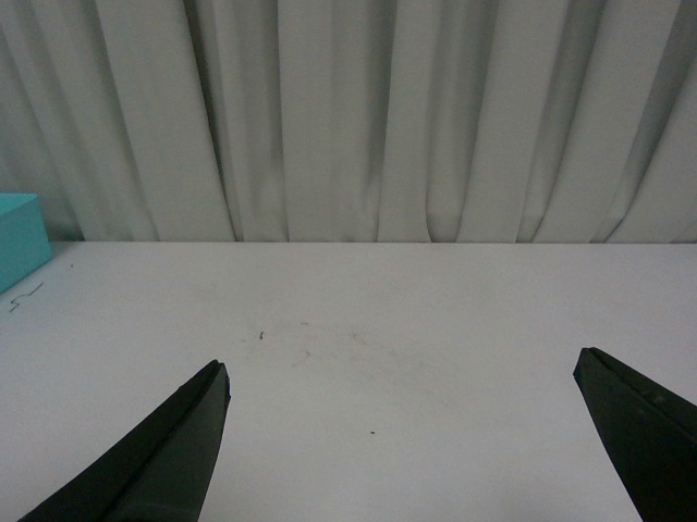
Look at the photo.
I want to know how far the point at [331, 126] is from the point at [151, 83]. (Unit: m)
Just about 0.226m.
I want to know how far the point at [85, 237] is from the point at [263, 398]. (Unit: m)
Just about 0.452m.
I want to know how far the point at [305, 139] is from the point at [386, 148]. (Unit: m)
Just about 0.107m.
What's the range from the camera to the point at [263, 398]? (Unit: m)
About 0.425m from the camera.
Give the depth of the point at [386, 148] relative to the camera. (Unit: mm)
Somewhere near 576mm.
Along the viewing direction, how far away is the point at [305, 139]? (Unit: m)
0.569m, roughly.
